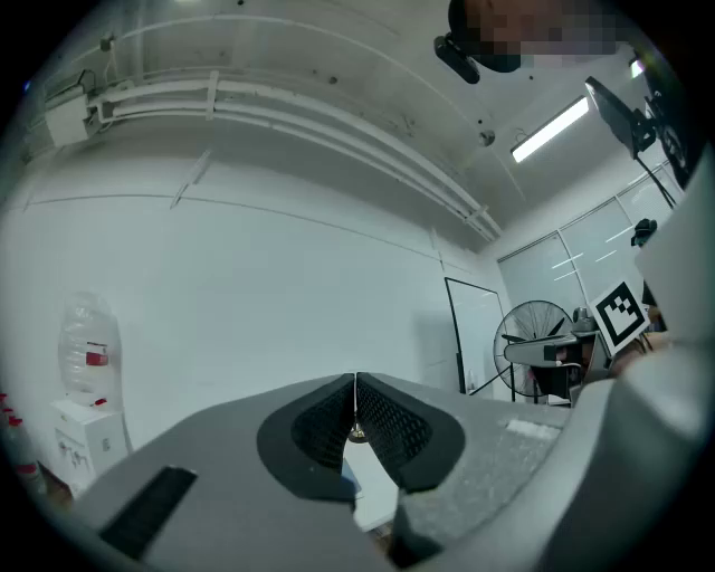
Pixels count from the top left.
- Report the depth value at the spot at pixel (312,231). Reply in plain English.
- Roughly 3.9ft from the viewpoint.
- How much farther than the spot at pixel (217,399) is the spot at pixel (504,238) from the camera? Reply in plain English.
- My estimate is 5.8ft.
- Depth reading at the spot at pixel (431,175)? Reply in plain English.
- Approximately 5.3ft.
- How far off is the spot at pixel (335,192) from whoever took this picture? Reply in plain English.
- 5.0ft from the camera.
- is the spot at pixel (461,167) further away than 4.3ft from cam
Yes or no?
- yes
